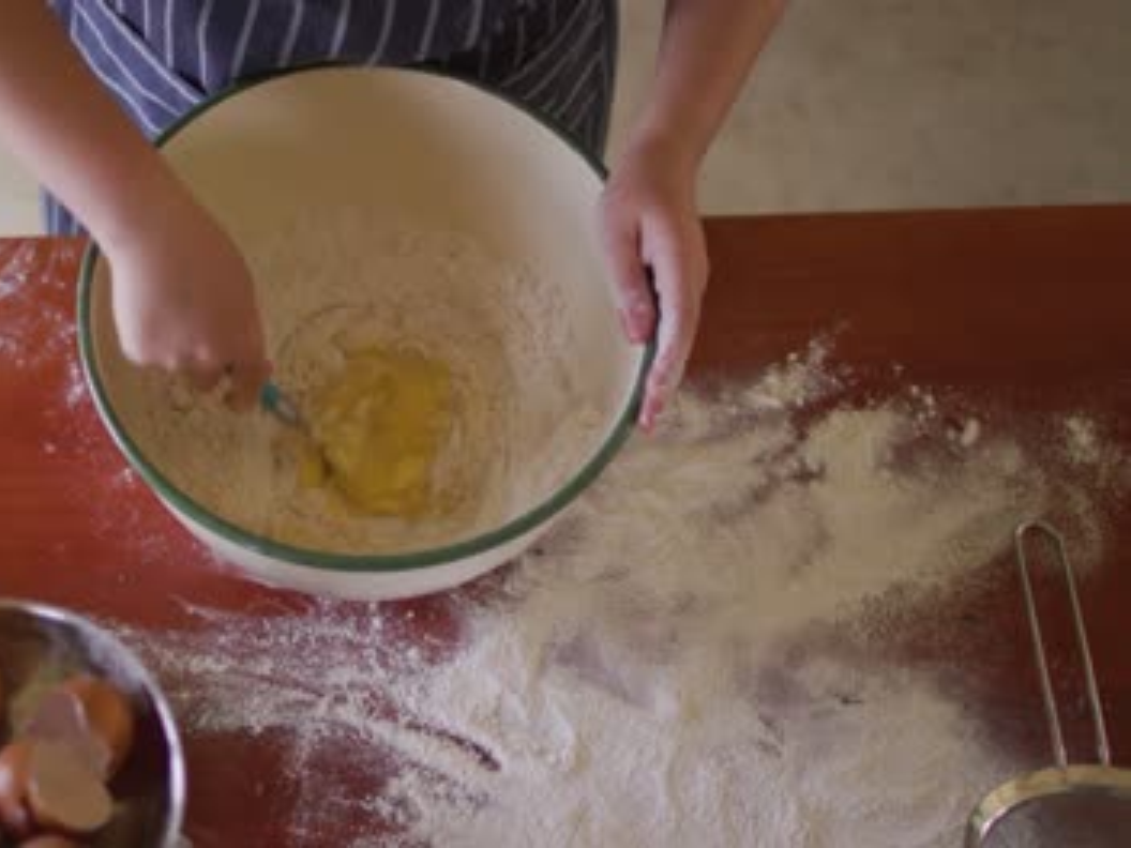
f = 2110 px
The distance of the point at <114, 303> from the white ceramic bowl at <419, 184> is about 0.20 meters.
The white ceramic bowl at <419, 184> sits 1.10 meters from the camera.
The distance separating the point at <663, 470> and the point at <59, 566> is roughly 0.31 meters.
The estimated depth of the point at <59, 566> from the camera is 1.04 meters.
From the viewpoint of this photo, the point at <155, 538> is 1.05 meters away.
